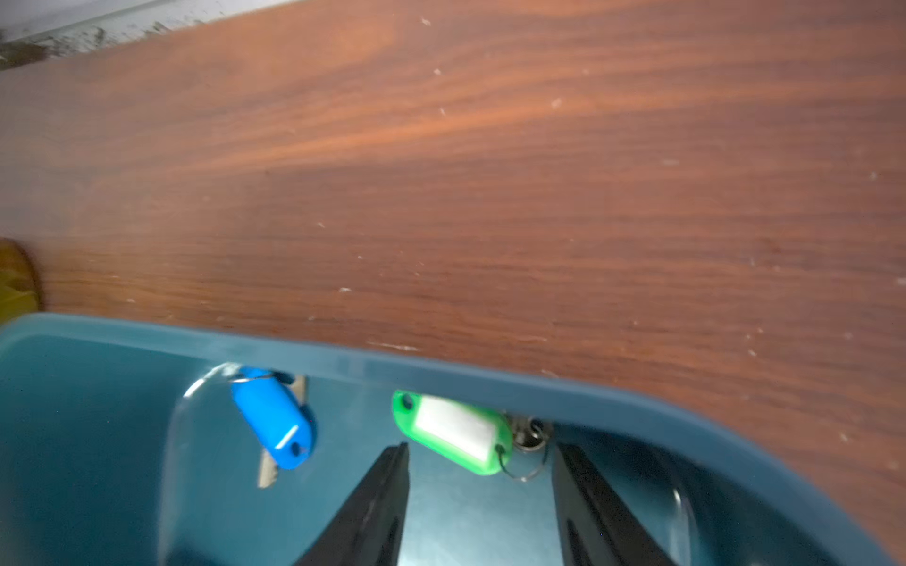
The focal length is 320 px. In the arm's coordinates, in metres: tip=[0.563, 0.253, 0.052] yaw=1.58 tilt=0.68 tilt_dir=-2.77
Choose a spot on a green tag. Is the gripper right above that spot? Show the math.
Green tag: pixel (464, 431)
Going straight down, the gripper lands at: (476, 450)
Error right in the image ~ -0.004 m
Error up in the image ~ 0.005 m
Image right, in the arm's axes = (cos(yaw), sin(yaw)) = (cos(1.58), sin(1.58)) = (-0.009, 1.000)
Image up, in the arm's axes = (-sin(yaw), cos(yaw)) = (-1.000, -0.009)
Move = error right * image right + error up * image up = -0.004 * (-0.009, 1.000) + 0.005 * (-1.000, -0.009) = (-0.005, -0.004) m
Target = tip + move = (0.563, 0.253) + (-0.005, -0.004) = (0.558, 0.249) m
Distance to move = sqrt((-0.005)**2 + (-0.004)**2) = 0.006 m
Lined up (within 0.02 m)? 0.006 < 0.02, so yes
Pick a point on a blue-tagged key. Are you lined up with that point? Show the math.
Blue-tagged key: pixel (265, 402)
Going straight down, the gripper lands at: (476, 450)
Error right in the image ~ -0.096 m
Error up in the image ~ 0.008 m
Image right, in the arm's axes = (cos(yaw), sin(yaw)) = (cos(1.58), sin(1.58)) = (-0.009, 1.000)
Image up, in the arm's axes = (-sin(yaw), cos(yaw)) = (-1.000, -0.009)
Move = error right * image right + error up * image up = -0.096 * (-0.009, 1.000) + 0.008 * (-1.000, -0.009) = (-0.007, -0.096) m
Target = tip + move = (0.563, 0.253) + (-0.007, -0.096) = (0.556, 0.157) m
Distance to move = sqrt((-0.007)**2 + (-0.096)**2) = 0.096 m
Lined up (within 0.02 m)? 0.096 >= 0.02, so no
